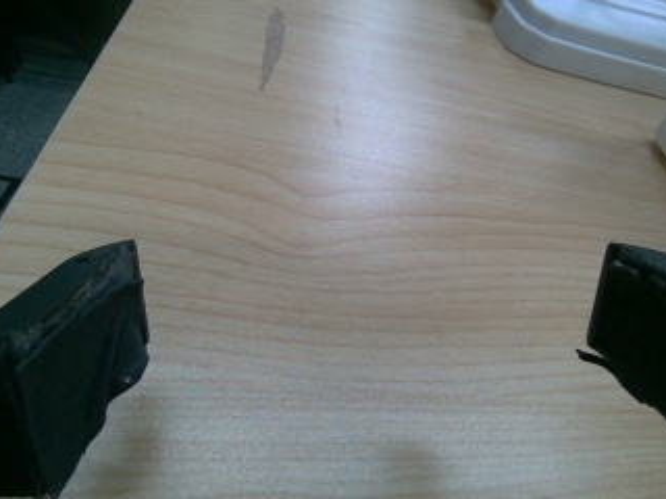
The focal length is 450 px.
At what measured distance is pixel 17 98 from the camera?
1215 millimetres

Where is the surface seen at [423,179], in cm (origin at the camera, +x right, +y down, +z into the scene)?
(3.6, -2.8, 18.0)

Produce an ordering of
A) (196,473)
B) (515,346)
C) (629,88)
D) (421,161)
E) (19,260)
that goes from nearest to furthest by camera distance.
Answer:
(196,473), (19,260), (515,346), (421,161), (629,88)

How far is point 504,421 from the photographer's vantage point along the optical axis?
12.1 centimetres

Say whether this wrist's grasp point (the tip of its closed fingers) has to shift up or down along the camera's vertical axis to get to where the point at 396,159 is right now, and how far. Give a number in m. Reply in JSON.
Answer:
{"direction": "up", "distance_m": 0.039}

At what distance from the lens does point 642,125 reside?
26.4cm

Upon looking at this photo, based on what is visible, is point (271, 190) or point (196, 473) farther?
point (271, 190)

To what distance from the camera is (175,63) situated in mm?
191

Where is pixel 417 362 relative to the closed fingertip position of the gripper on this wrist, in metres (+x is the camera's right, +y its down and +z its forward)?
(0.016, 0.029, 0.014)

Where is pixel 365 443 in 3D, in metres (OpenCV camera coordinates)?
(0.008, 0.047, 0.108)

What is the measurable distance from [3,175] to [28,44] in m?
0.527

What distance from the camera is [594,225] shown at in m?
0.189

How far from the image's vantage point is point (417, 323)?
0.134 meters

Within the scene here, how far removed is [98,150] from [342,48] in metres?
0.141

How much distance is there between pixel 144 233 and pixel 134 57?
9.8cm

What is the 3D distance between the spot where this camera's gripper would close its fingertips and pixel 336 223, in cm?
4.3

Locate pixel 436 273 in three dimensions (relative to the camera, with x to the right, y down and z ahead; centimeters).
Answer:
(3.4, 0.8, 14.9)

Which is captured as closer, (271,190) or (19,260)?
(19,260)

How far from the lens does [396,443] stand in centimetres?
11.0

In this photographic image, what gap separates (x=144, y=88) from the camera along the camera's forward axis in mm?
175

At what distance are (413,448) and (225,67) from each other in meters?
0.170

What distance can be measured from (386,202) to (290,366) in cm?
7.5

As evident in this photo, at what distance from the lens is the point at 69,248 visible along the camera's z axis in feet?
0.399

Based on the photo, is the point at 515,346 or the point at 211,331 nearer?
the point at 211,331

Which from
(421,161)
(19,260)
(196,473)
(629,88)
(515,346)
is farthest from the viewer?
(629,88)

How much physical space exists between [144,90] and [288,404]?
0.135 m

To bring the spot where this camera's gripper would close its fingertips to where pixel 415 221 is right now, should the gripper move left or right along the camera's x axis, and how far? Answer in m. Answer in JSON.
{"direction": "right", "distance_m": 0.023}
